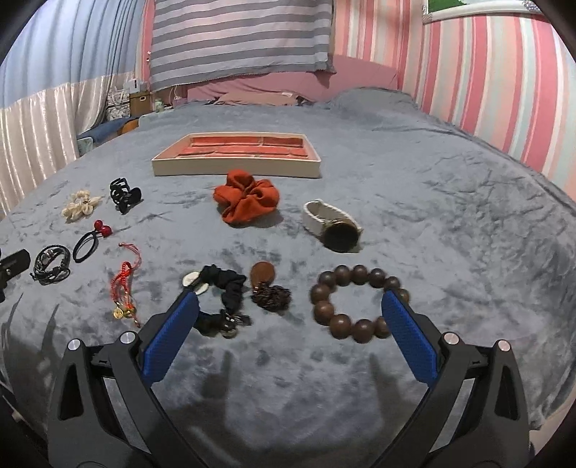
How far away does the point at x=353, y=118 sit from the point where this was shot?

Roughly 112.6cm.

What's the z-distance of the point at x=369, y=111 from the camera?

Its depth is about 100.6cm.

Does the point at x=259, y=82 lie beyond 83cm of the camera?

Yes.

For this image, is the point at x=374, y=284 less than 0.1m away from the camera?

No.

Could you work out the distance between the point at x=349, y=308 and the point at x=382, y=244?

About 11.6cm apart.

